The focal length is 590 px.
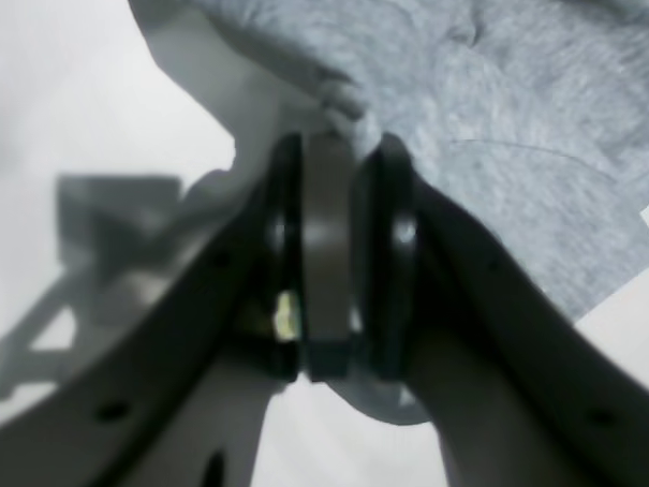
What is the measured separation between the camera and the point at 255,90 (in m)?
0.217

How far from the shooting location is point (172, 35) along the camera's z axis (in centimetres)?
20.4

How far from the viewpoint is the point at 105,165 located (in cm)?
21.1

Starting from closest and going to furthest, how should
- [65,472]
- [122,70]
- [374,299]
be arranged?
[65,472] < [374,299] < [122,70]

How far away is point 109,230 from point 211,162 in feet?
0.145

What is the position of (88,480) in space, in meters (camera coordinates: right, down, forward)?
(-0.020, 0.020, 0.052)

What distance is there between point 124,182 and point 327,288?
5.67 inches

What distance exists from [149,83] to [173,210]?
0.154 ft

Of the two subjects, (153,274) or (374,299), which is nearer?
(374,299)

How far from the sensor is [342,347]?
3.76 inches

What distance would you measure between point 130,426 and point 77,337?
0.596ft

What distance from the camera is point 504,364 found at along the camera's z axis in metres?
0.066

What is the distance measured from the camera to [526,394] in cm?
6.1

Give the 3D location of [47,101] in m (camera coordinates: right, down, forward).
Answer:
(-0.094, -0.049, 0.200)

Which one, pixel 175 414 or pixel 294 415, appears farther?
pixel 294 415

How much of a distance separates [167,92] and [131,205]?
4.3 cm

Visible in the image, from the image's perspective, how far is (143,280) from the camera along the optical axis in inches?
8.87

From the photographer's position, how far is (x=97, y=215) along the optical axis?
8.47 inches

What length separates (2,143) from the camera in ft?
0.658

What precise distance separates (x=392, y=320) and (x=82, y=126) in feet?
0.509

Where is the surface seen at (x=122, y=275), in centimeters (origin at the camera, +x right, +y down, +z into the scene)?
(-7.5, 1.1, 22.3)

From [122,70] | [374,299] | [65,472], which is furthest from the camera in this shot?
[122,70]

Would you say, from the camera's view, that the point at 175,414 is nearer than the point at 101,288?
Yes
